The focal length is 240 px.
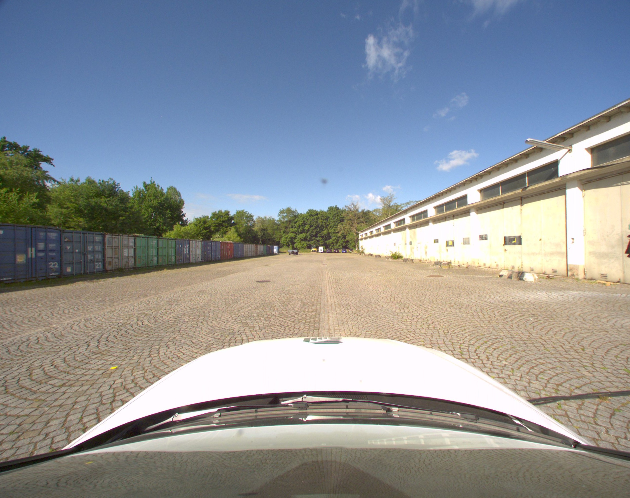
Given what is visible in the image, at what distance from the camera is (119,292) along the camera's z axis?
870 centimetres

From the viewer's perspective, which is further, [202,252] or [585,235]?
[202,252]

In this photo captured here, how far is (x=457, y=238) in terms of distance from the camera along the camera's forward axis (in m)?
17.1

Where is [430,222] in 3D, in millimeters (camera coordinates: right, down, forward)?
(9980, -2247, 21163)

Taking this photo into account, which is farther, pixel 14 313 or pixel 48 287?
pixel 48 287

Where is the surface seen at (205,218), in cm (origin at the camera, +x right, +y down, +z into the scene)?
(-3582, -908, 7390)

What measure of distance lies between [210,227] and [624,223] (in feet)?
265

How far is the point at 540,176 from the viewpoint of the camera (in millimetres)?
10594

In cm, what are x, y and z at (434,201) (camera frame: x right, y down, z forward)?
(992, -396, 2036)

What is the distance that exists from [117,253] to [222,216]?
6513 cm

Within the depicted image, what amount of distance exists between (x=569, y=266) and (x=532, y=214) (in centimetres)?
284

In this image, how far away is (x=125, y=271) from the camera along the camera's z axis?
53.5 feet

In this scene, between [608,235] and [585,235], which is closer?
[608,235]

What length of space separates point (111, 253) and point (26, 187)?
85.9 feet

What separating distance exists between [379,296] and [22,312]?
9.36m

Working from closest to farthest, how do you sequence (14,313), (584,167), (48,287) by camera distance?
1. (14,313)
2. (584,167)
3. (48,287)

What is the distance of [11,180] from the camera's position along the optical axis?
1075 inches

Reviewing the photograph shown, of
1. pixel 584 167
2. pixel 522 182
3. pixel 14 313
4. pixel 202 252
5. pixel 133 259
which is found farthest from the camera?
pixel 202 252

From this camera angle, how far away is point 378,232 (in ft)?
129

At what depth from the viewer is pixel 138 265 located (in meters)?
17.7

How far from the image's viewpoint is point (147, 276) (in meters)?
13.7

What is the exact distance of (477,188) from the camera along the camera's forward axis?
1466cm

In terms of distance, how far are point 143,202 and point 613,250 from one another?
5995cm
